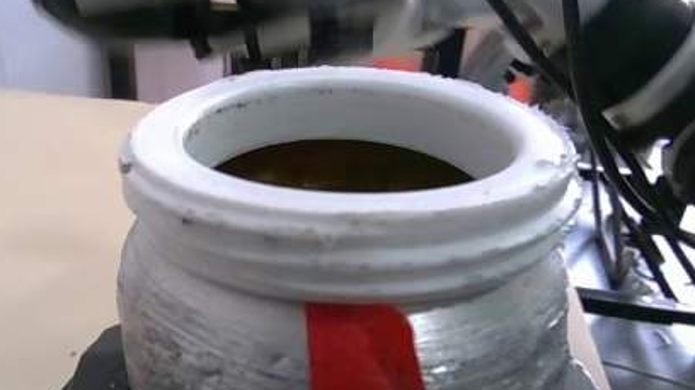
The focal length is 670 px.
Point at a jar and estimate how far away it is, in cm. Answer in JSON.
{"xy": [350, 358], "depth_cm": 5.5}
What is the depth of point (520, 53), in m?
0.28
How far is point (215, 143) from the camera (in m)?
0.07
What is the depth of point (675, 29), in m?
0.27
